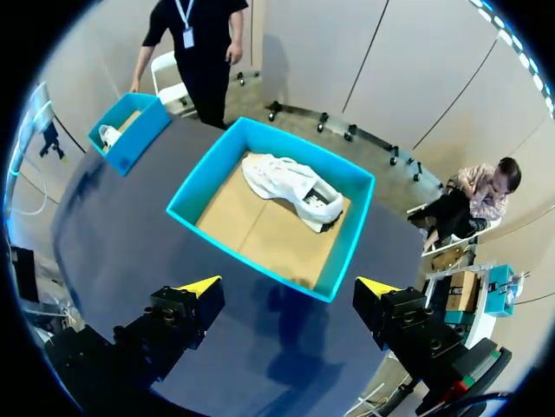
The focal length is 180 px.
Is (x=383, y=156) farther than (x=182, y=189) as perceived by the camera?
Yes

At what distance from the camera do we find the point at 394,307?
0.219 ft

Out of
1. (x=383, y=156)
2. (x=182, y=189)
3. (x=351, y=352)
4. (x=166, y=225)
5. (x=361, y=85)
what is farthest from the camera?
(x=383, y=156)

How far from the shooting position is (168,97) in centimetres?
115.6

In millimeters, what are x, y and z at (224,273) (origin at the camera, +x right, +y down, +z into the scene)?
(-164, 149, 421)

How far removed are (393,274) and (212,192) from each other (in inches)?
22.65

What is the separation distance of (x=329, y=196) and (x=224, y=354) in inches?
19.46

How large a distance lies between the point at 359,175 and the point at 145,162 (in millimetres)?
717

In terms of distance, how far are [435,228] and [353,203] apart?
3.209 feet

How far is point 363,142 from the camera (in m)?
1.68

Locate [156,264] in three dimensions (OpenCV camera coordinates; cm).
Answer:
(-37.4, 14.3, 39.9)

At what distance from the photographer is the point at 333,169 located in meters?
0.45

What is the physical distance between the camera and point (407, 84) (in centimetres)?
95.1

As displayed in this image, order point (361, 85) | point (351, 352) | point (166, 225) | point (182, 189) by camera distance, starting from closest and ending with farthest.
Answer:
point (182, 189) → point (351, 352) → point (166, 225) → point (361, 85)

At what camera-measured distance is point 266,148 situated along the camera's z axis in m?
0.49

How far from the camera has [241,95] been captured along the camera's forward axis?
5.835 ft

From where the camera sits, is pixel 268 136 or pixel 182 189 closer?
pixel 182 189

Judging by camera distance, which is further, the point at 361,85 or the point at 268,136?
the point at 361,85

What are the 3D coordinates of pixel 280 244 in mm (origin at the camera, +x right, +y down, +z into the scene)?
(-23, 78, 457)

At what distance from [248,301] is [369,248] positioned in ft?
1.18

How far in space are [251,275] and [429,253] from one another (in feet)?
5.05

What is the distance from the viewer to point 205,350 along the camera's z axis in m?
0.34

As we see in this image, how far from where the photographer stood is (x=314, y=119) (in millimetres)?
1722
